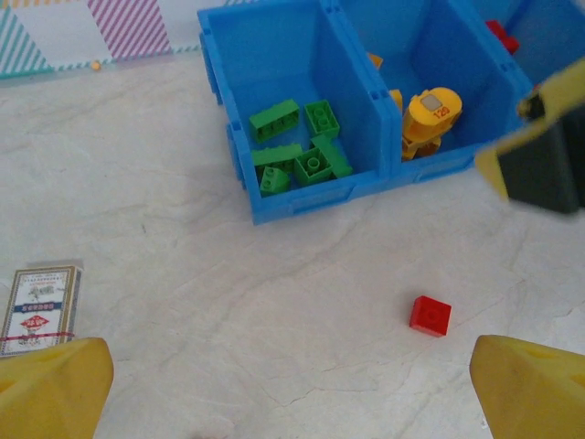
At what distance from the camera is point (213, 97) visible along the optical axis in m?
0.493

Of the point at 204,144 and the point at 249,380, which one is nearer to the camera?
the point at 249,380

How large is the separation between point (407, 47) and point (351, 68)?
18.4cm

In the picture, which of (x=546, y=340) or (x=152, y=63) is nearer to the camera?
(x=546, y=340)

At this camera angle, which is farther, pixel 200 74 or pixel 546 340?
pixel 200 74

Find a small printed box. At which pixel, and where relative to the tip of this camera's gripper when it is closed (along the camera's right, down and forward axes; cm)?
[38,307], offset (-24.6, 5.1, 25.8)

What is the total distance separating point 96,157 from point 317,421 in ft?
1.296

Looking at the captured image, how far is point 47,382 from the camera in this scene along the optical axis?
2.76 inches

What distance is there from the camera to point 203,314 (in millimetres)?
372

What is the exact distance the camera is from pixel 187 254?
399mm

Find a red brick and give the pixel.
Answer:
(498,35)

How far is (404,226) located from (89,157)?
397 mm

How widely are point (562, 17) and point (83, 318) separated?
660 mm

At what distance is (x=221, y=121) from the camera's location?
477mm

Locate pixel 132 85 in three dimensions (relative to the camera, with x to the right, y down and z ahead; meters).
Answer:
(-0.217, -0.189, 0.499)

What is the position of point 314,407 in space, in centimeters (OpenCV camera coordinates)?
(2.6, 17.8, 34.0)

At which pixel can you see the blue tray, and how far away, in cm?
[311, 199], 37.2 cm

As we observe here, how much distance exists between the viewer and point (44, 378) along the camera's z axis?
0.228ft

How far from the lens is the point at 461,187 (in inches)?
17.61

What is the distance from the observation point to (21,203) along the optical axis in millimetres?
418
